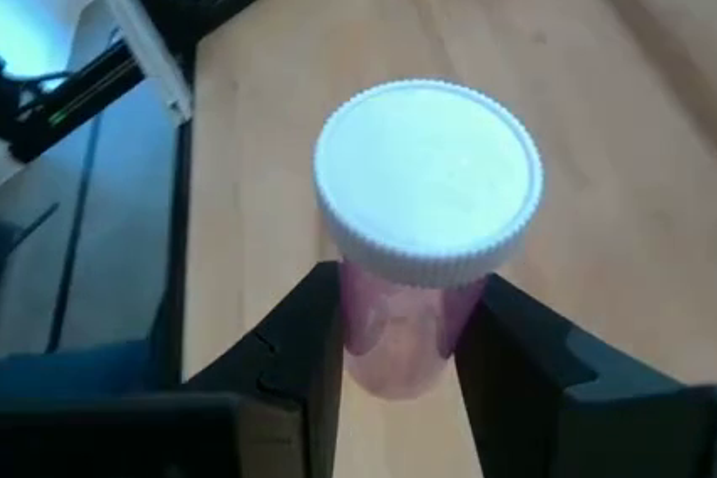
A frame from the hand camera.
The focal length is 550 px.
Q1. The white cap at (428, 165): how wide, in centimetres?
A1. Roughly 2.6 centimetres.

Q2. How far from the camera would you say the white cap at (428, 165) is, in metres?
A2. Roughly 0.064 metres.

